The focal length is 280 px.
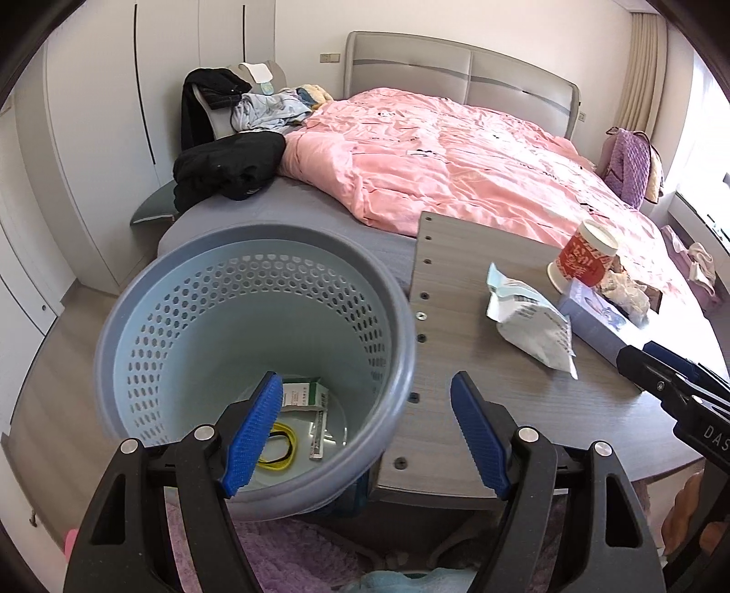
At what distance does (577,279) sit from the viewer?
23.3 centimetres

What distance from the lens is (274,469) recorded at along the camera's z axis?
0.327 m

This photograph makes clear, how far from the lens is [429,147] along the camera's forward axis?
0.775 m

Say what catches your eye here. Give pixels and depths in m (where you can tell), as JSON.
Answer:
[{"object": "green-white box", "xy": [303, 394], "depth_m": 0.381}, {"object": "blue-grey perforated trash basket", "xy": [402, 328], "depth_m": 0.190}, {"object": "pink duvet", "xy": [457, 154], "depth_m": 0.775}, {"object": "purple rug", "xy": [282, 546], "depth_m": 0.267}, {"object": "purple bag", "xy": [627, 159]}]

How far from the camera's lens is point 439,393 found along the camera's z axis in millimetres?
187

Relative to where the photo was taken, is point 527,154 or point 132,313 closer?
point 132,313

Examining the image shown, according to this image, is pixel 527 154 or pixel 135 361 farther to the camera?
pixel 527 154

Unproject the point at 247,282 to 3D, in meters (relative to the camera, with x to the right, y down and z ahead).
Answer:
(-0.138, -0.034, 0.304)

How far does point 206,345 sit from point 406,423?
264 mm

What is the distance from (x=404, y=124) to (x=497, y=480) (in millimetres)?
1287

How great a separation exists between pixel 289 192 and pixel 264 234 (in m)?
0.422

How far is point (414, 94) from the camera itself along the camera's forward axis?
1489 millimetres

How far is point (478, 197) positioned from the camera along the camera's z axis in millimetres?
607

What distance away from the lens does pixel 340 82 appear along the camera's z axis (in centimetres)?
162.3

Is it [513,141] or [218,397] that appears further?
[513,141]

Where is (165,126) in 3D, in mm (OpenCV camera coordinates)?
(-1042, -962, 926)

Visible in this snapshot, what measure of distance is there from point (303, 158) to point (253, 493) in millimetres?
685

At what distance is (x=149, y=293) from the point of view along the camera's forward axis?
0.214 metres
